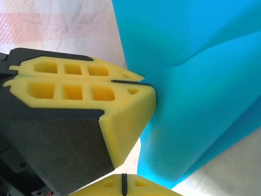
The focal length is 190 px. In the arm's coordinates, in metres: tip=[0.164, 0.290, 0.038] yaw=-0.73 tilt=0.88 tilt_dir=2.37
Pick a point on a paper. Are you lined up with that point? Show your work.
Paper: pixel (201, 93)
Where the gripper would land if it went straight down: (155, 165)
Offset right in the picture ≈ 0.018 m
Offset up in the picture ≈ 0.046 m
Picture right, in the arm's axes = (cos(yaw), sin(yaw)) = (cos(-0.73), sin(-0.73)) = (0.745, -0.667)
Picture up, in the arm's axes = (-sin(yaw), cos(yaw)) = (0.667, 0.745)
Move = offset right × picture right + offset up × picture up = 0.018 × (0.745, -0.667) + 0.046 × (0.667, 0.745) = (0.044, 0.022) m
New position = tip + move = (0.164, 0.290) + (0.044, 0.022) = (0.208, 0.312) m
Distance to move = √(0.044² + 0.022²) = 0.049 m
Lined up (within 0.02 m)? 0.049 ≥ 0.02, so no
